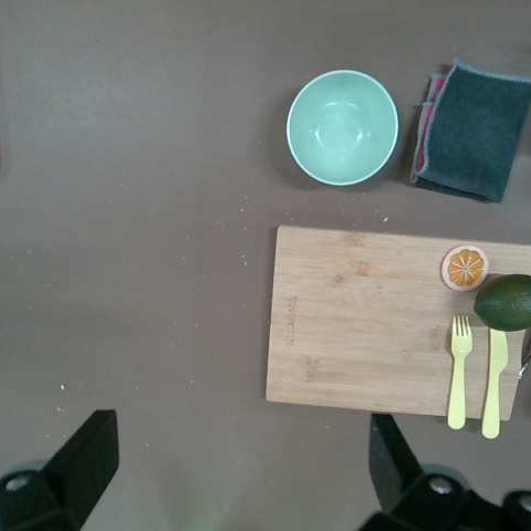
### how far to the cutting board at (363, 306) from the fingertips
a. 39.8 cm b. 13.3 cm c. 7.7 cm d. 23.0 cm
a

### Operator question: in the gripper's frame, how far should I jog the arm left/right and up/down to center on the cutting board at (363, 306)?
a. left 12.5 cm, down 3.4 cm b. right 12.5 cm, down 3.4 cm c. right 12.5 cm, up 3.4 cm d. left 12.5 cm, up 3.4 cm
b

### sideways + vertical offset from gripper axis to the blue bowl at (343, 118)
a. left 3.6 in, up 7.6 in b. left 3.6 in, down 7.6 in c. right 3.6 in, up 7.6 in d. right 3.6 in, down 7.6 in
c

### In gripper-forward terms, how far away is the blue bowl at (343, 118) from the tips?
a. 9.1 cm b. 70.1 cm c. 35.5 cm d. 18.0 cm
c

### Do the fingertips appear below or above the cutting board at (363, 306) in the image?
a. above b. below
b

